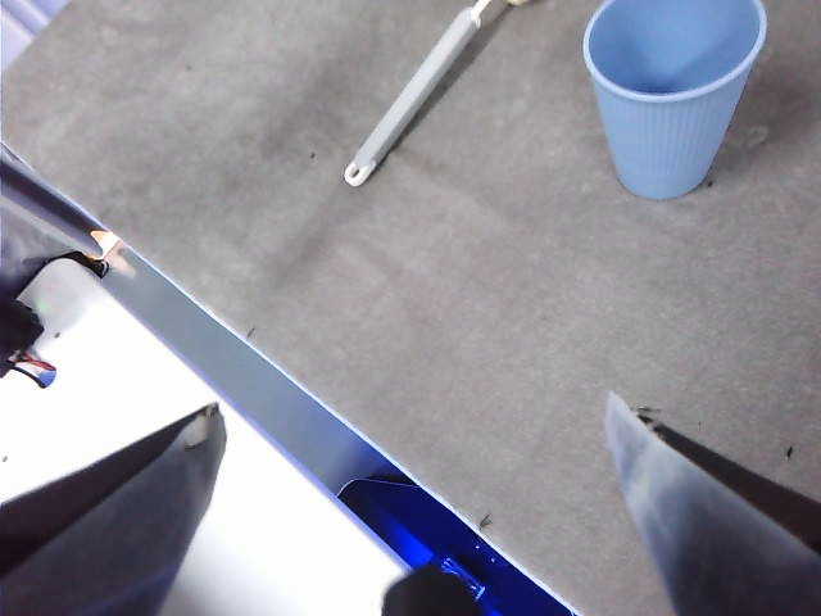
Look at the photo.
How far forward is the brush near (413, 98), measured from the fingertips along where the gripper points?
=> Looks like 35.9 centimetres.
Calculate the gripper-frame translation, excluding approach, that aligns the gripper with the brush near (413, 98).
=> The offset is 0.5 centimetres to the left and 6.0 centimetres up.
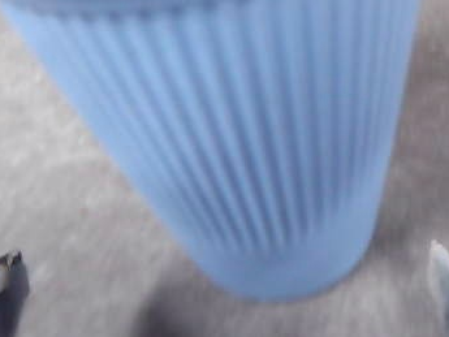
Calculate the gripper-frame translation, excluding approach, that aligns the gripper with the cup near (224, 93).
=> The offset is 0.1 centimetres to the left and 5.0 centimetres up.
